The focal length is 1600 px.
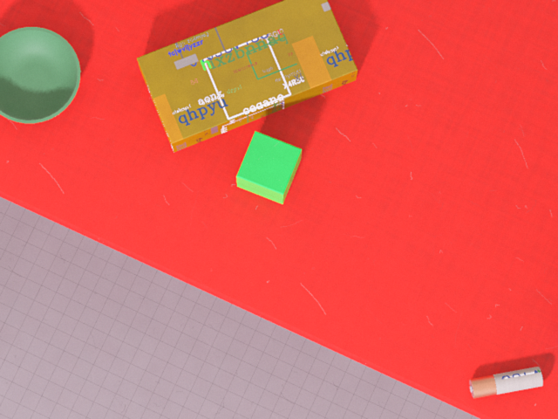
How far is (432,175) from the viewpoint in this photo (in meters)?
1.52

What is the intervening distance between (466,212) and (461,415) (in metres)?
0.63

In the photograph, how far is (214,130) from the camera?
4.934 ft

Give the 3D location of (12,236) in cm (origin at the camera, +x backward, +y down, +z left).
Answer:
(-212.4, 3.6, 35.4)

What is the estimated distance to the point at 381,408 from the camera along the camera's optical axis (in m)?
2.08

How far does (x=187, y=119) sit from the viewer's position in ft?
4.89

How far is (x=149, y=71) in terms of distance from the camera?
149.9 cm

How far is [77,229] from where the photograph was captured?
1.51 m

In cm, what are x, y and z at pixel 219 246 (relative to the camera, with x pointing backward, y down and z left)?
(-150.6, 3.5, 5.6)

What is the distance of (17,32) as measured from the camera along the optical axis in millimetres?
1515

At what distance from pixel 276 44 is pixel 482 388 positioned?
0.37 m

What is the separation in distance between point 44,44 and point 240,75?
7.61 inches

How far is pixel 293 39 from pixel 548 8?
255 millimetres

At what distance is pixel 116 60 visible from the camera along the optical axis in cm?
153.9

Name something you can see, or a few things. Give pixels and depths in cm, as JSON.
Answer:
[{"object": "box", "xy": [247, 70], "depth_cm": 150.0}, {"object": "block", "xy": [268, 167], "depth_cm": 147.3}]
